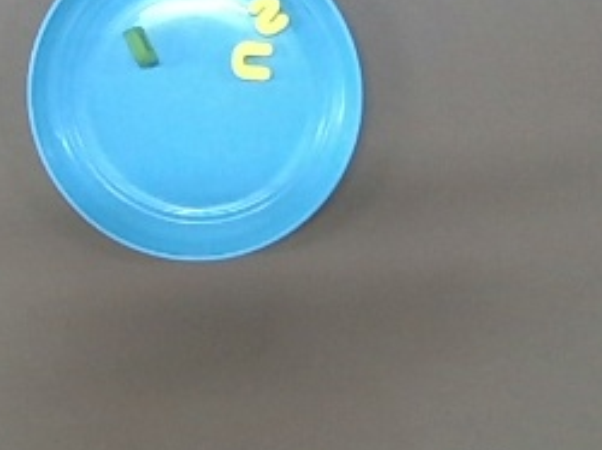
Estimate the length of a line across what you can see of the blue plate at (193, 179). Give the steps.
True size ≈ 19.7 cm
Edge pixels: (27, 95), (362, 95)
Apparent size = 362 − 27 = 335 px
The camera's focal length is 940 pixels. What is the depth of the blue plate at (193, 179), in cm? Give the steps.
Depth = focal length × true size / apparent size = 940 × 19.7 / 335 = 55.3 cm
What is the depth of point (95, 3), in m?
0.553
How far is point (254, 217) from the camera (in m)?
0.566
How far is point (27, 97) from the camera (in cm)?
54.5
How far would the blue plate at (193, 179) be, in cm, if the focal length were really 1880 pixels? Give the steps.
Depth = focal length × true size / apparent size = 1880 × 19.7 / 335 = 110.6 cm
